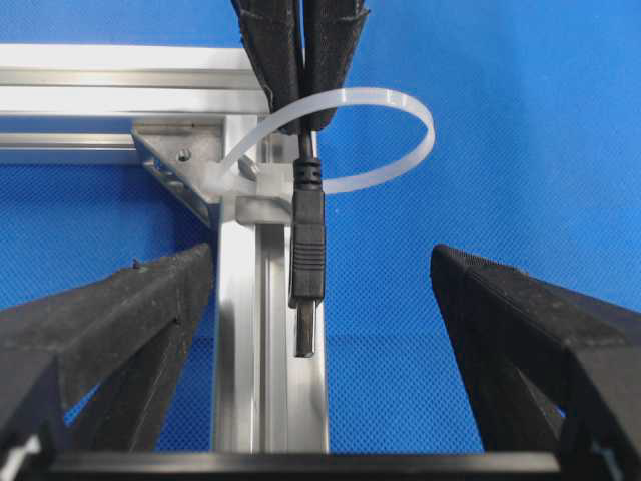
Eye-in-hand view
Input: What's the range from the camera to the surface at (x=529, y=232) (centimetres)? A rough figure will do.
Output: 22 centimetres
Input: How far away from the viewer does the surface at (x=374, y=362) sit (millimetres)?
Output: 198 millimetres
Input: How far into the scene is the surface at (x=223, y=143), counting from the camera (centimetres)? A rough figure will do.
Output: 20 centimetres
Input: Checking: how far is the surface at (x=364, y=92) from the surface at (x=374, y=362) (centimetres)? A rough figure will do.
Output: 9 centimetres
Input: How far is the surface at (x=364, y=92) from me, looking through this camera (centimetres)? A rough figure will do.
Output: 15 centimetres
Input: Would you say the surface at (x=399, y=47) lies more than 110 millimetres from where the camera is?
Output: Yep
